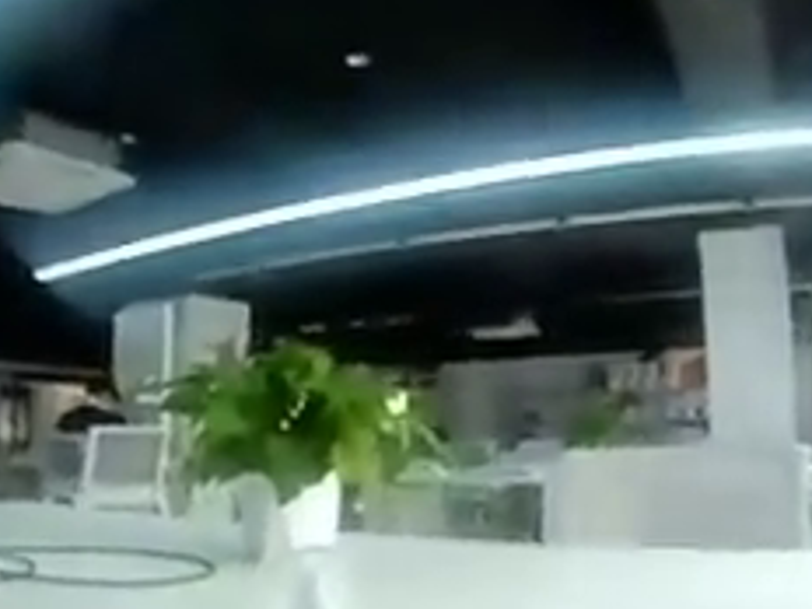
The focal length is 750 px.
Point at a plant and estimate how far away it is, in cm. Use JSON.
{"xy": [285, 411], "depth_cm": 97.0}
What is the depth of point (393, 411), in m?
1.022
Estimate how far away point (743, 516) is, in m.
1.086
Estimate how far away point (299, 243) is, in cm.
498.6
